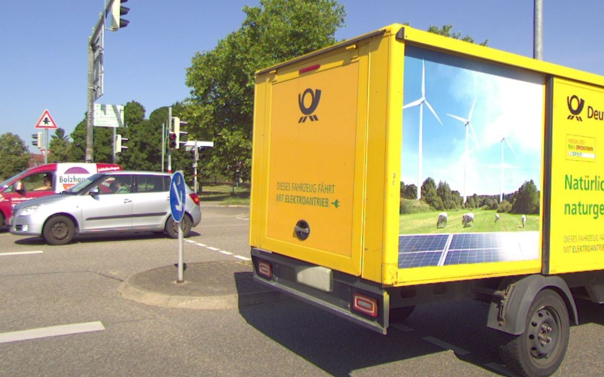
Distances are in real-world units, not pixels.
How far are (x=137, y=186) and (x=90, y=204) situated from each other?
1770 millimetres

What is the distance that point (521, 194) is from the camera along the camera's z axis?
12.0 feet

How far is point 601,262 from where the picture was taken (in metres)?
4.24

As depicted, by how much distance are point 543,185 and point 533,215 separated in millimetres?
251

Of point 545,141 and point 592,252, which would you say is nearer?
point 545,141

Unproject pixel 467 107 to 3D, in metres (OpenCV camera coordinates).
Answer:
(1.09, -0.51, 3.42)

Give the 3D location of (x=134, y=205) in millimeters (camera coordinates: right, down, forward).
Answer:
(-3557, 338, 10983)

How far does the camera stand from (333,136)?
9.37 feet

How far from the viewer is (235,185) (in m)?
2.82

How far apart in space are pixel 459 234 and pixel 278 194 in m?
1.39

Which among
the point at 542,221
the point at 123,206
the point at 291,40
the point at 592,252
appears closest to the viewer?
the point at 291,40

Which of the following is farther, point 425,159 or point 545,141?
point 545,141

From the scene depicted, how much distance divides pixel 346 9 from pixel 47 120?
821 inches

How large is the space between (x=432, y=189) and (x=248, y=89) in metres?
1.33

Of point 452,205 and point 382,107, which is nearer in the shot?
point 382,107

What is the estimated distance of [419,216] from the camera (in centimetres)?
321

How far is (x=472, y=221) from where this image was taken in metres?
3.46

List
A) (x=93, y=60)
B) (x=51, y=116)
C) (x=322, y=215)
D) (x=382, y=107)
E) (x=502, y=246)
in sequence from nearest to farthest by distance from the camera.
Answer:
(x=322, y=215) < (x=382, y=107) < (x=502, y=246) < (x=93, y=60) < (x=51, y=116)

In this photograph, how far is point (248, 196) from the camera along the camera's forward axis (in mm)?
2666

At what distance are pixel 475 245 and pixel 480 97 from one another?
906 mm

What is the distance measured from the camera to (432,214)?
3.26m

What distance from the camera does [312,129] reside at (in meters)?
2.77

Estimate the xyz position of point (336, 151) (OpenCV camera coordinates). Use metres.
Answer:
(0.19, -0.20, 2.85)
